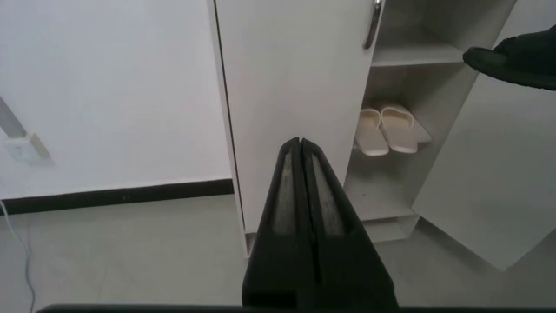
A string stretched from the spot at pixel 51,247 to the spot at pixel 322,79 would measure 1.02 meters.
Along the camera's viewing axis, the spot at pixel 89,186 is 0.97 meters out.
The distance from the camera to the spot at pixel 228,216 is 1.01 meters.
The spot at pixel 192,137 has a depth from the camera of 0.90 meters.
